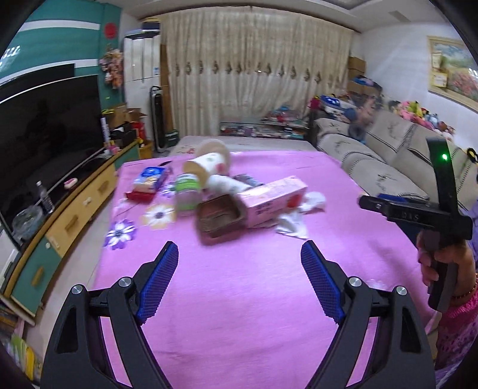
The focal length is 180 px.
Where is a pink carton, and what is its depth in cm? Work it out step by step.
Location: (263, 201)
Edges: (268, 183), (278, 211)
Size in the image = √((278 - 268)² + (211 - 183)²) = 30 px
True size ≈ 5.0 cm
Distance from the camera = focal length × true size / size in the image = 180 × 5.0 / 30 = 30.0 cm
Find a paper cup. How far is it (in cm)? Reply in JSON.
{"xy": [206, 165], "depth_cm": 36.4}
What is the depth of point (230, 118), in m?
2.770
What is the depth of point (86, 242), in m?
1.065
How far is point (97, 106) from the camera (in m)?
1.328
